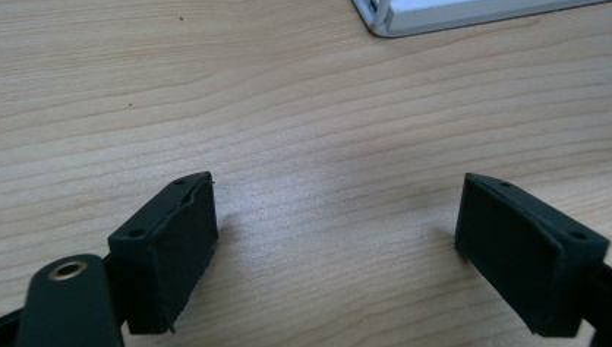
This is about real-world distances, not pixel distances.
Measured point to point, the spot at (438, 182) and the spot at (482, 330) are 4.8 cm apart.
In the real scene, the spot at (540, 15) and the spot at (507, 210) are separated by 14.2 cm, point to point.
From the look of it, the spot at (438, 182) is 11.4 cm from the camera.
The distance from the camera to the spot at (0, 109) is 12.8 cm.
